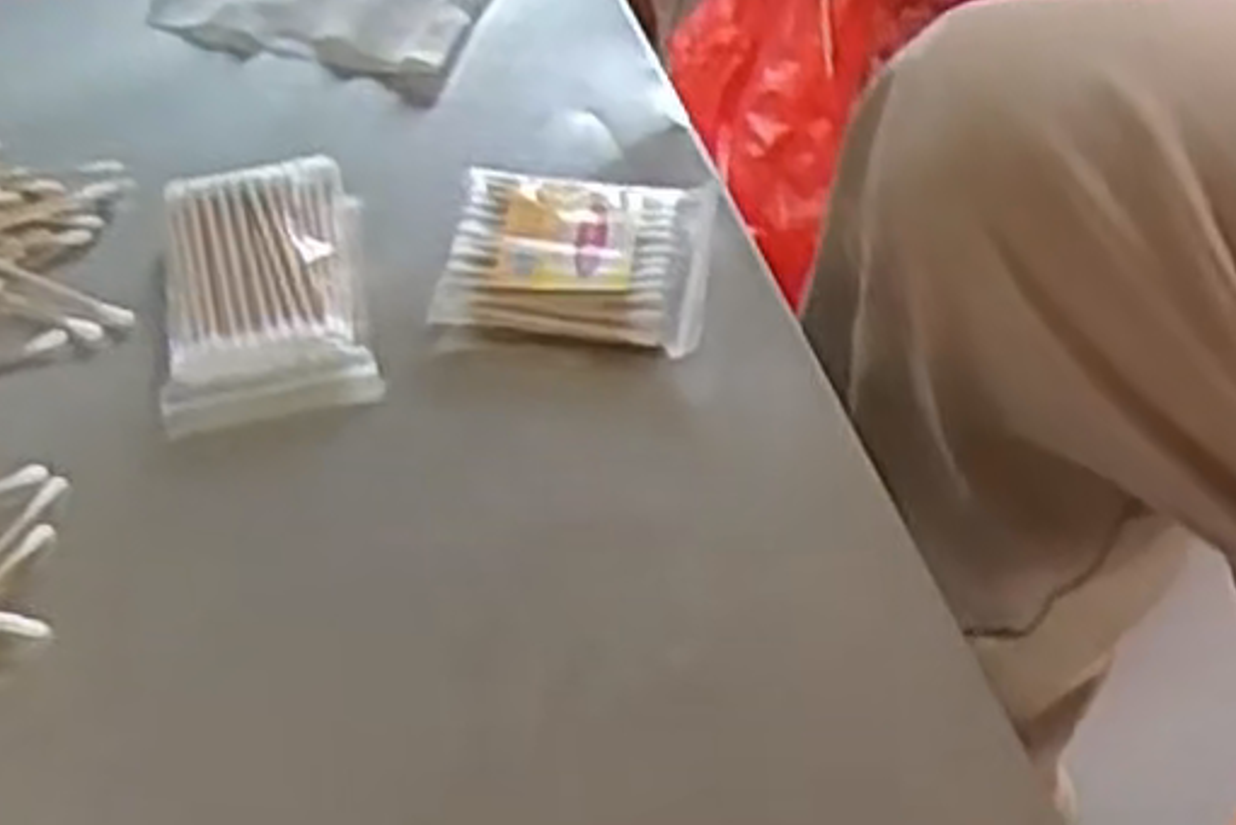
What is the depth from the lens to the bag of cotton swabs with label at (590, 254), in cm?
56.5
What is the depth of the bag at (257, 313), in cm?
56.3
